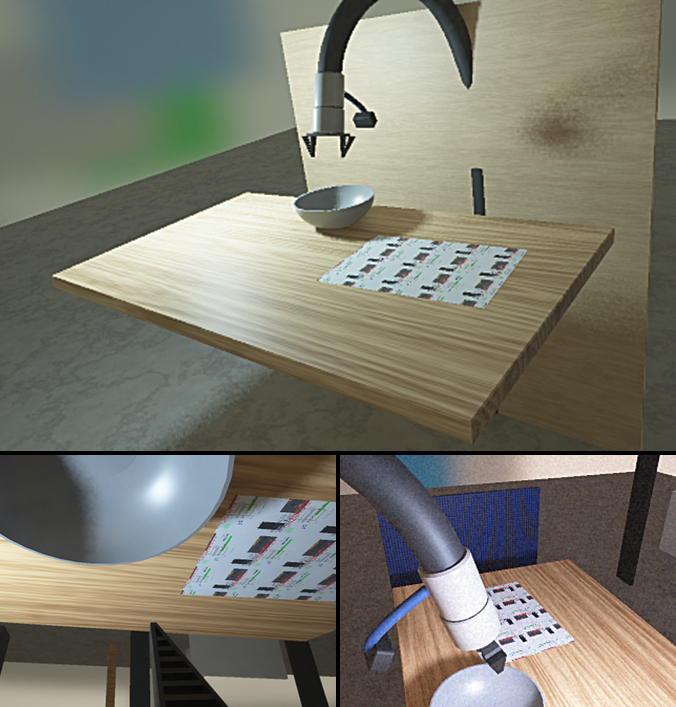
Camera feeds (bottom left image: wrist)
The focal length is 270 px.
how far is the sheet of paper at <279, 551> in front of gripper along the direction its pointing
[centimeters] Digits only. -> 17.5
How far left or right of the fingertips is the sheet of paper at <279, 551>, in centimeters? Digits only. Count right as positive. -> 21.1
